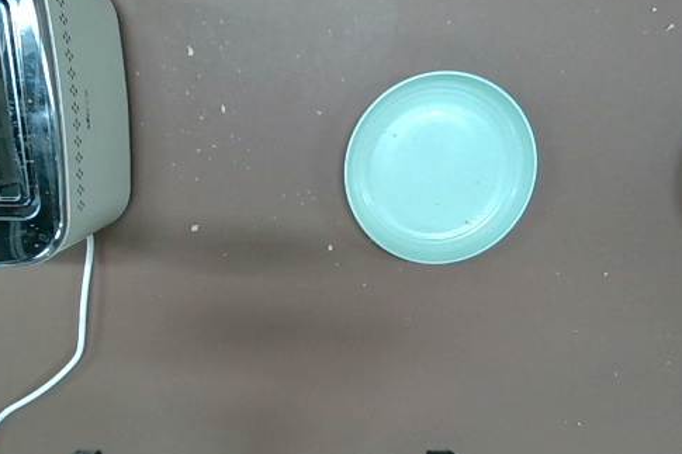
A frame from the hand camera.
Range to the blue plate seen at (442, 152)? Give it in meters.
0.570 m
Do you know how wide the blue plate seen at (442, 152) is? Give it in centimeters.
19.7 cm
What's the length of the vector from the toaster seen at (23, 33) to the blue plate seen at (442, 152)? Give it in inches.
15.6 in
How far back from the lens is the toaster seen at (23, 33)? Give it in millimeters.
383 mm
